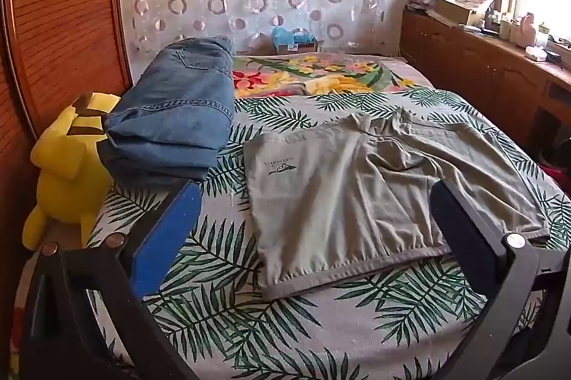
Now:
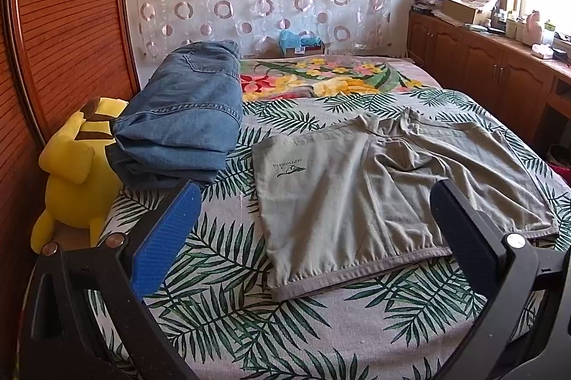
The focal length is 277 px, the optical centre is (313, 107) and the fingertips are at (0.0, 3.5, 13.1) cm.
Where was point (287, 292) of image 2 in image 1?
[277, 291]
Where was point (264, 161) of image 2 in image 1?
[256, 159]
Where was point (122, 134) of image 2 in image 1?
[114, 130]
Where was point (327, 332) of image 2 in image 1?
[318, 331]
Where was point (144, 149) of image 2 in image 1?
[135, 146]
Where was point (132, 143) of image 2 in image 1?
[124, 139]
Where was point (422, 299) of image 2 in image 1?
[413, 299]
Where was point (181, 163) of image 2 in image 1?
[173, 160]
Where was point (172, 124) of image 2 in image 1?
[164, 120]
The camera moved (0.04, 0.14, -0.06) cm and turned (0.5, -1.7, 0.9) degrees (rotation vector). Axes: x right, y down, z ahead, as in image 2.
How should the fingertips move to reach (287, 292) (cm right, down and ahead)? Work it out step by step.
Match in image 1: (277, 291)
Lens distortion: too large to triangulate
Estimated depth: about 19.0 cm
Right of the camera: about -2.2 cm
Down from the camera: about 15.3 cm
Offset = (right, down, depth) - fingertips = (-2.2, 15.3, 19.0) - (0.0, 3.5, 13.1) = (-2.2, 11.8, 5.9) cm
If I closed now, would that point be between the fingertips? no
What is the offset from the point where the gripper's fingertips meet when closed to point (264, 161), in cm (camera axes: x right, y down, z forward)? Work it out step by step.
Match in image 1: (256, 159)
Lens distortion: small
With the camera's turn undone = (256, 159) rotated by (-0.5, 1.7, -0.9) degrees = (265, 162)
Disparity in x = 265 - 264 = 1 px, too small to triangulate
Estimated depth: about 36.7 cm
Right of the camera: about -6.6 cm
Down from the camera: about 7.3 cm
Offset = (right, down, depth) - fingertips = (-6.6, 7.3, 36.7) - (0.0, 3.5, 13.1) = (-6.6, 3.8, 23.6) cm
If I closed now, would that point be between the fingertips? no
